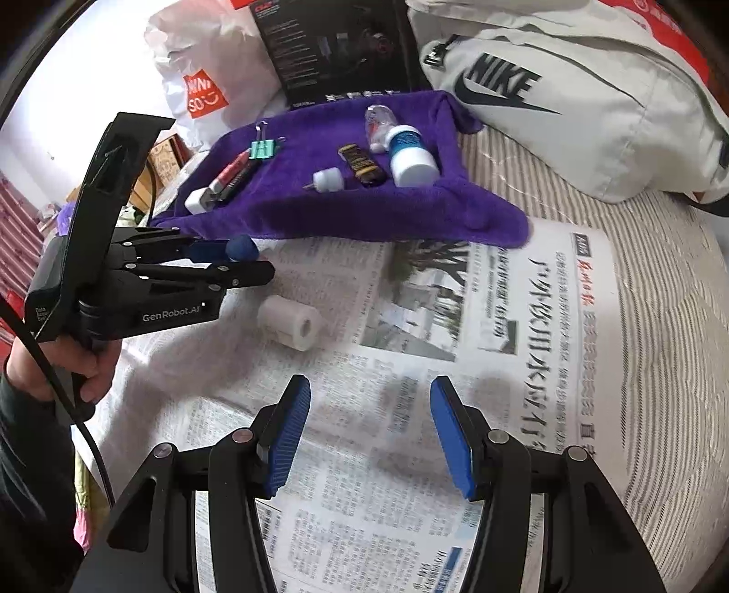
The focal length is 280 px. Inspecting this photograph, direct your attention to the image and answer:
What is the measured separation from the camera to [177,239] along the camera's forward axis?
0.173 metres

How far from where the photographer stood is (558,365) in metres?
0.139

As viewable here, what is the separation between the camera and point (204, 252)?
188mm

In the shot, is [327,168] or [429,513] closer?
[429,513]

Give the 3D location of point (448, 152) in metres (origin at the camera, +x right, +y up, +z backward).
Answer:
(0.065, 0.132, -0.201)

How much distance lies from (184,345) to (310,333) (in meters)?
0.132

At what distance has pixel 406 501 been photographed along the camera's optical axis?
121mm

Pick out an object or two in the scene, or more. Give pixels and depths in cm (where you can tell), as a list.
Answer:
- white tape roll (292, 326): 15.9 cm
- newspaper (500, 365): 15.0 cm
- white shopping bag (205, 69)

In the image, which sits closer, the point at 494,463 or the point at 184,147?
the point at 494,463

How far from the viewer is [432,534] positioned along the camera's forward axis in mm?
112

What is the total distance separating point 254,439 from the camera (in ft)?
0.245

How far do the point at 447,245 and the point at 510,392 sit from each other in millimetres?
112

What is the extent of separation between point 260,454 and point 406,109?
1.201ft

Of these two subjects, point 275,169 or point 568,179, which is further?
point 275,169

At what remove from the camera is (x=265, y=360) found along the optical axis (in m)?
0.184

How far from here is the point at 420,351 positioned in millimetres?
165

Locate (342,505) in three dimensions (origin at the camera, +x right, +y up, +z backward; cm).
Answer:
(-1.5, -10.6, -12.5)

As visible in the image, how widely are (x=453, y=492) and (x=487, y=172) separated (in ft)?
0.860
